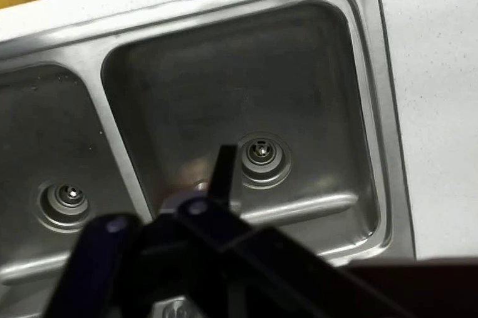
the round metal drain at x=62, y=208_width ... 4.2 in
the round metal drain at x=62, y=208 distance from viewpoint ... 34.5 in
